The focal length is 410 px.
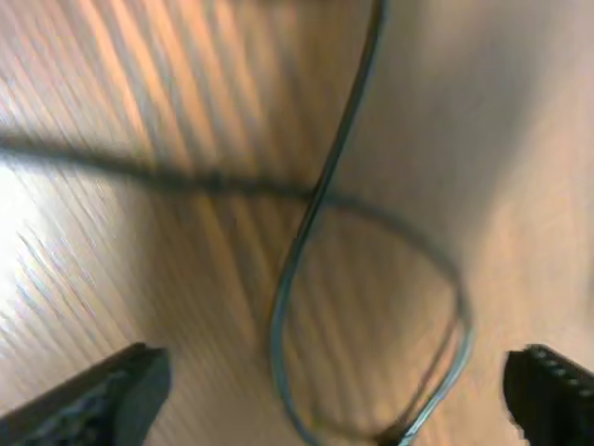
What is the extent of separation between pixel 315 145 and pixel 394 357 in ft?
0.359

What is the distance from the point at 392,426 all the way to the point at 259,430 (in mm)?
73

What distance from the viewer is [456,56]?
16.7cm

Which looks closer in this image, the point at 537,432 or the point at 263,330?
the point at 537,432

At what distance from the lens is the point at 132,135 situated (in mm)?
129

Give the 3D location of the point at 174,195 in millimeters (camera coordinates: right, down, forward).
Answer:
(-39, -9, 138)

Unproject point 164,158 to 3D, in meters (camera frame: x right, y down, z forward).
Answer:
(-0.041, -0.020, 0.134)

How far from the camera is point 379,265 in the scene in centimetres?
17.6

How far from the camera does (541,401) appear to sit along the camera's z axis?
3.01 inches

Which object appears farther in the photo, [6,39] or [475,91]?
[475,91]

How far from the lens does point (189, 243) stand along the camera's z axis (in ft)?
0.469

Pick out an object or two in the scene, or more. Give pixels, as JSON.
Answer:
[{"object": "black cables", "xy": [337, 155]}]

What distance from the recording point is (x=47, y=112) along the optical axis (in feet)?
0.393

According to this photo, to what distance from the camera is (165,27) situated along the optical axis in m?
0.126

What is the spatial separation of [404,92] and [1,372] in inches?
6.54

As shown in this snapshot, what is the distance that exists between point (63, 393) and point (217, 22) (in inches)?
4.32

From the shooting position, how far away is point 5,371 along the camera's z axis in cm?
13.1

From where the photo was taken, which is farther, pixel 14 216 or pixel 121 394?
pixel 14 216
